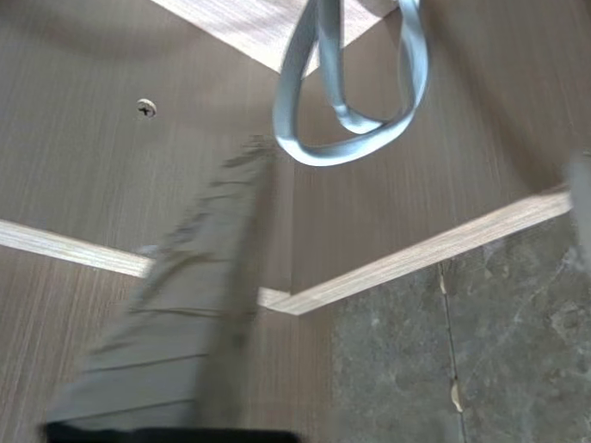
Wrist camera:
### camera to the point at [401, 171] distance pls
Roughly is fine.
20 centimetres

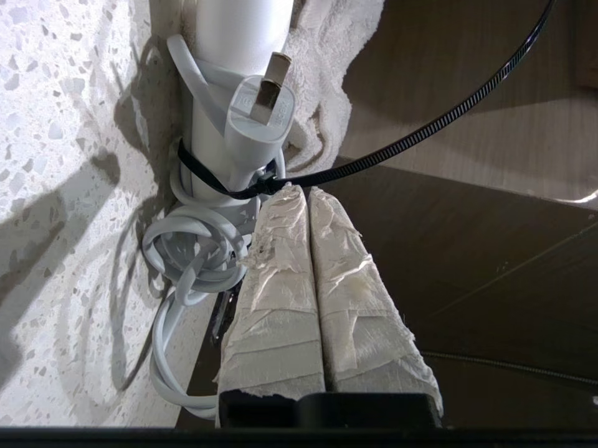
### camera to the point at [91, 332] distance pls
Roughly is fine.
15 centimetres

